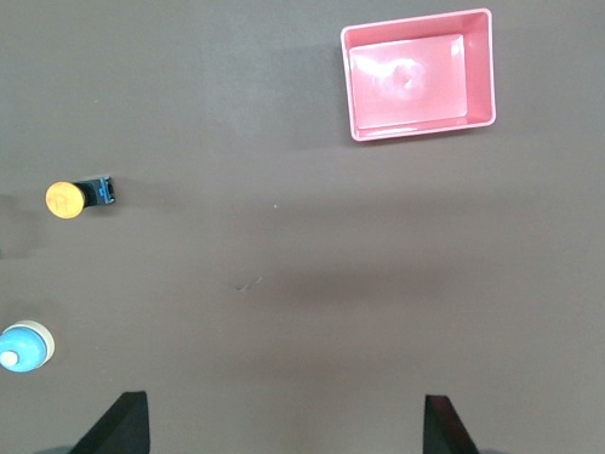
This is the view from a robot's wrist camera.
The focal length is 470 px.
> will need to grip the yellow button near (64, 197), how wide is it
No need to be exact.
0.04 meters
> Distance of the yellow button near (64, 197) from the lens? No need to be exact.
0.48 meters
